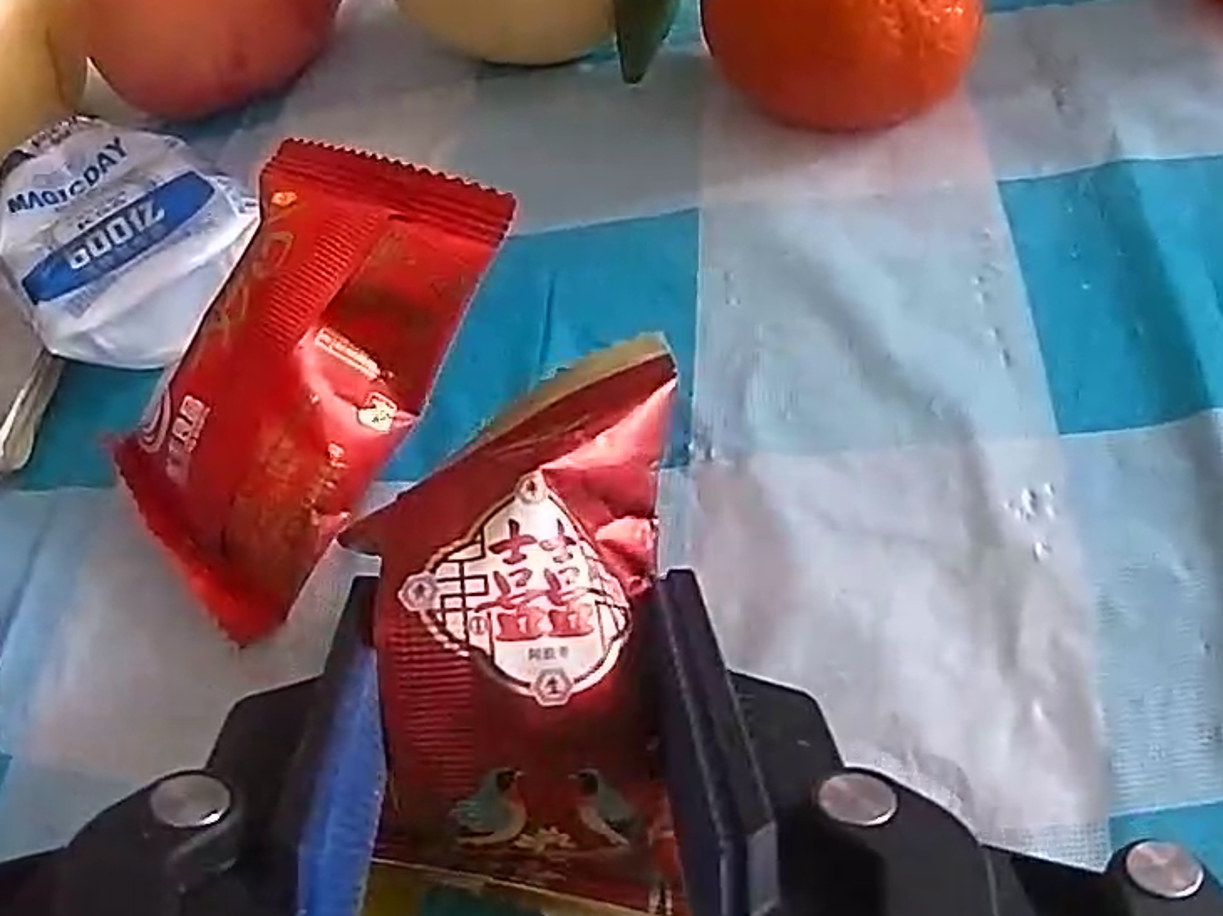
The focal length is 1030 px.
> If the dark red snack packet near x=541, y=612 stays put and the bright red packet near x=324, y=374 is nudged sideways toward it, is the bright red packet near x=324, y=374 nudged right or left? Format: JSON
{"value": "right"}
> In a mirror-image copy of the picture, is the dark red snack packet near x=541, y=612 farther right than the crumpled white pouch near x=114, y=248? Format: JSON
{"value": "no"}
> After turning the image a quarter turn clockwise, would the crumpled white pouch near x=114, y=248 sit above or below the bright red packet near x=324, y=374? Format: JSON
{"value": "above"}
